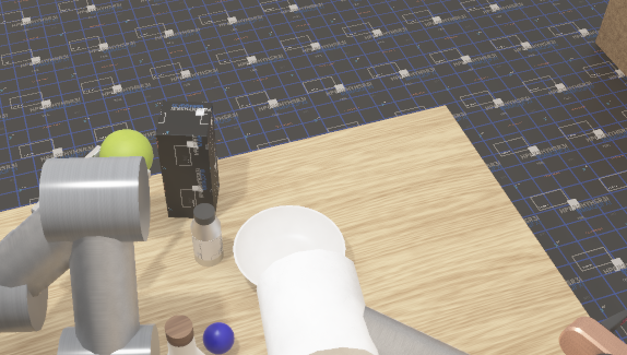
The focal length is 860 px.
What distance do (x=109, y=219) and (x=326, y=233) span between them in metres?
0.427

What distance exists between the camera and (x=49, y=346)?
3.798ft

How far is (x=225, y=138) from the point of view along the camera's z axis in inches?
91.58

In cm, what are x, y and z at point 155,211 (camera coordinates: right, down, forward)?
(-24.4, 5.2, 132.7)

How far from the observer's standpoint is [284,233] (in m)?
1.292

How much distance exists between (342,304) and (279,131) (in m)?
1.547

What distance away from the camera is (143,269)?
1.251 m

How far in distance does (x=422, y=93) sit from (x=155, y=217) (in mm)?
1310

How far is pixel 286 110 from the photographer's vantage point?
2.405 m

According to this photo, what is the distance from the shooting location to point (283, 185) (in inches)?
53.98

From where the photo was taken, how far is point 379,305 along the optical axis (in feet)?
3.997

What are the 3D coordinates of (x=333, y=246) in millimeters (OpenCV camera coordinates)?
(29, 101, 1261)

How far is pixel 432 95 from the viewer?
2463 mm
